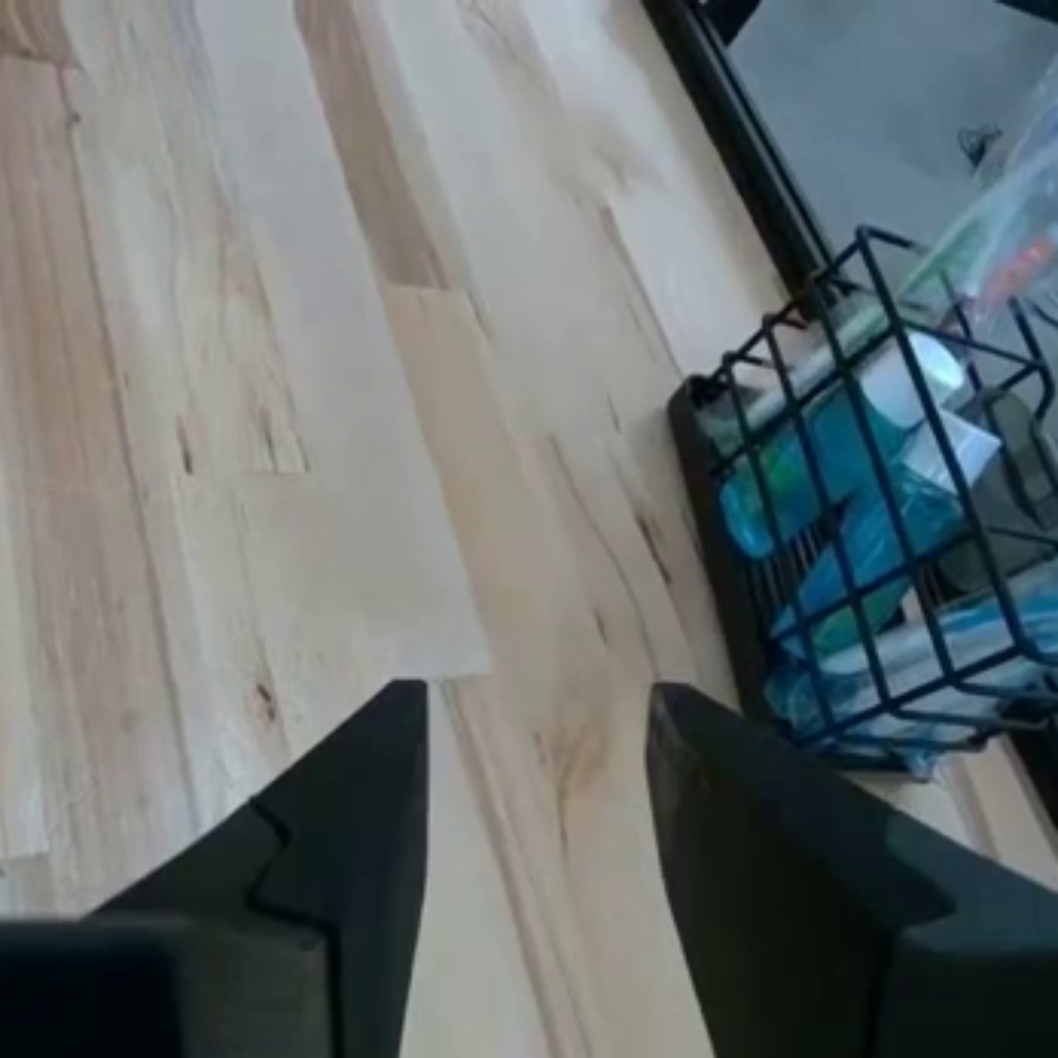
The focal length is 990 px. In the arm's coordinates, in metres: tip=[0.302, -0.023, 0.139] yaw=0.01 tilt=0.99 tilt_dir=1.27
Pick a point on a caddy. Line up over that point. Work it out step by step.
Caddy: pixel (879, 522)
Where the gripper would land: (208, 956)
Error right in the picture ≈ 0.180 m
Error up in the picture ≈ 0.131 m
Picture right, in the arm's axes = (cos(yaw), sin(yaw)) = (cos(0.01), sin(0.01)) = (1.000, 0.010)
Picture up, in the arm's axes = (-sin(yaw), cos(yaw)) = (-0.010, 1.000)
Move = error right * picture right + error up * picture up = 0.180 * (1.000, 0.010) + 0.131 * (-0.010, 1.000) = (0.179, 0.133) m
Goal = tip + move = (0.302, -0.023) + (0.179, 0.133) = (0.481, 0.110) m
Length of the move = sqrt(0.179^2 + 0.133^2) = 0.223 m
Lined up to begin with (within 0.02 m)? 0.223 >= 0.02, so no
